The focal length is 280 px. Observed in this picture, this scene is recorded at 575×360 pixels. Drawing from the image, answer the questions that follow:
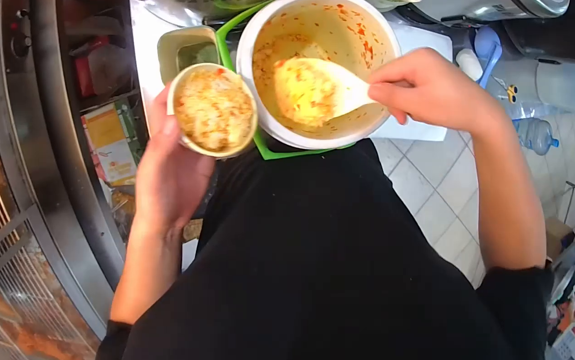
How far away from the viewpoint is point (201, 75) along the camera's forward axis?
0.258 meters

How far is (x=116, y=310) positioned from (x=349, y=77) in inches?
17.19

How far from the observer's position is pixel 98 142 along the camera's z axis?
103.5cm

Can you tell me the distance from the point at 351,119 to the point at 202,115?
239mm

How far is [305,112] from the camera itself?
0.971 ft

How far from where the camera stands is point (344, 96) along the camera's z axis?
0.293 meters

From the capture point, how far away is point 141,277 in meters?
0.295

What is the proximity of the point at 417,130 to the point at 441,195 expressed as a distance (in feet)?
4.510

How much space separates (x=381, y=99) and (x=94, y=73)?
122.6 centimetres

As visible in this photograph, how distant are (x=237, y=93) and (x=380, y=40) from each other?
0.231 metres

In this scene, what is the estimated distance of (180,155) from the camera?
26.7 cm

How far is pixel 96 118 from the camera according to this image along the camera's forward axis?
39.39 inches

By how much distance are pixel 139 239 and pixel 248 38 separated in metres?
0.267

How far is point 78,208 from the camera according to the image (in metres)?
0.549

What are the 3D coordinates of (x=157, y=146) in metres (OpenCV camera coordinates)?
(-0.111, -0.028, 0.220)

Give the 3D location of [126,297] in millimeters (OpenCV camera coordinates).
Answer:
(-212, 164, 309)

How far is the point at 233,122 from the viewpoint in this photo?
0.261m

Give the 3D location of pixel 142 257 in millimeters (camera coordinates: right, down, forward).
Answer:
(-165, 92, 284)
